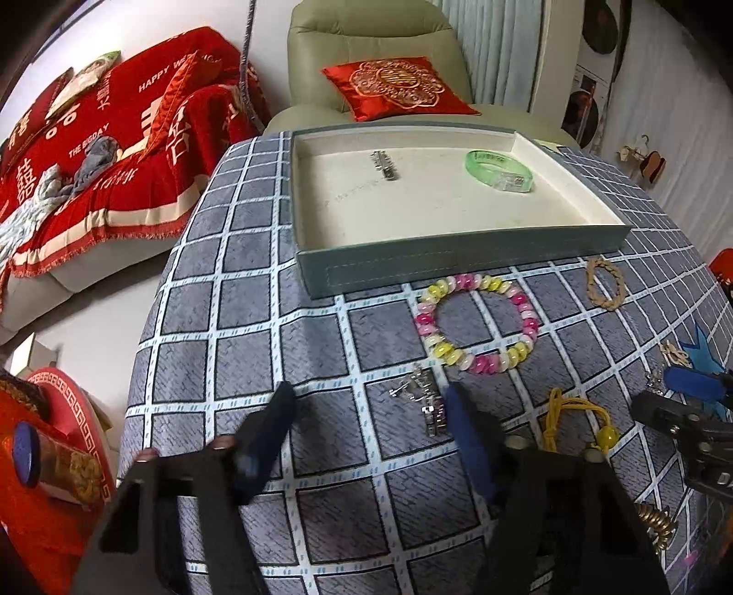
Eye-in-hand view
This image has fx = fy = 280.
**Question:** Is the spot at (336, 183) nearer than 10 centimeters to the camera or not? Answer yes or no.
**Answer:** No.

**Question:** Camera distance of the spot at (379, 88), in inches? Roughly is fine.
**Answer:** Roughly 26 inches.

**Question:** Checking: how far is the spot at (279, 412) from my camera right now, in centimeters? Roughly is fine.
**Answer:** Roughly 10 centimeters.

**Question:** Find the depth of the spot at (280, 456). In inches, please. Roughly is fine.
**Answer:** Roughly 4 inches.

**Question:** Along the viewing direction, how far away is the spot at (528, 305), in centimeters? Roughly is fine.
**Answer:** Roughly 15 centimeters.

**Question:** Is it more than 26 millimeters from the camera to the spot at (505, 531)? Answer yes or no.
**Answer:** Yes.

